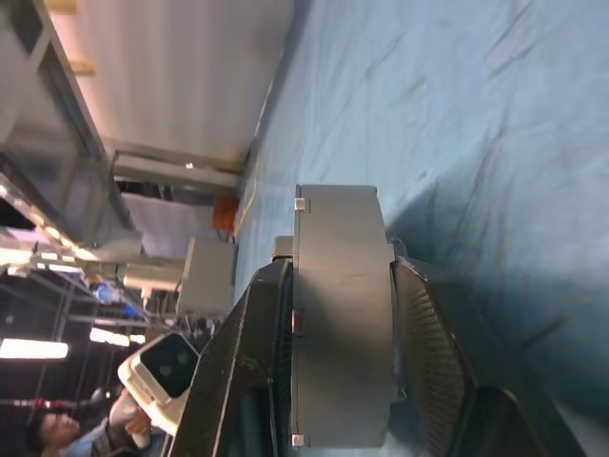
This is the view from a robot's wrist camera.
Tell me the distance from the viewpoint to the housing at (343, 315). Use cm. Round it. 9 cm
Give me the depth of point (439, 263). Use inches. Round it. 5 in
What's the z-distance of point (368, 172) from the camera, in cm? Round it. 21 cm
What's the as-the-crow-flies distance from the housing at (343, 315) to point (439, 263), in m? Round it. 0.06 m
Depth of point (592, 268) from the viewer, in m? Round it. 0.08 m
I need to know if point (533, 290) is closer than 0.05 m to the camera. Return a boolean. false
